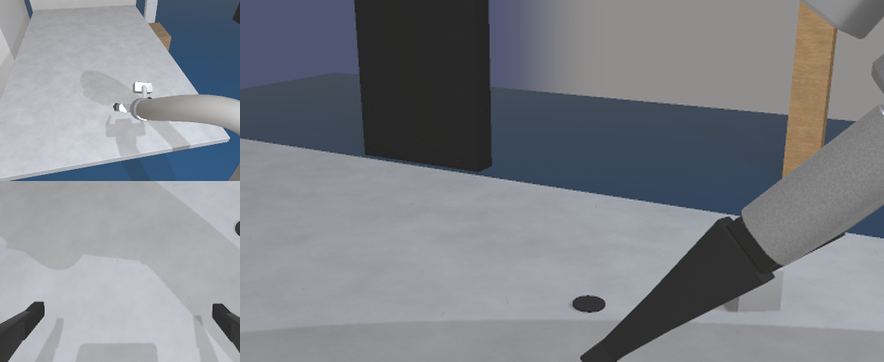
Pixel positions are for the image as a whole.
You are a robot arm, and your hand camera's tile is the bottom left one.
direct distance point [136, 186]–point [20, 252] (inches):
6.3
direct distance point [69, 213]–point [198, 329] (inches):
7.8
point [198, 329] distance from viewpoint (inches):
8.0
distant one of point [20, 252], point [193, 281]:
point [20, 252]
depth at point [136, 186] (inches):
11.8
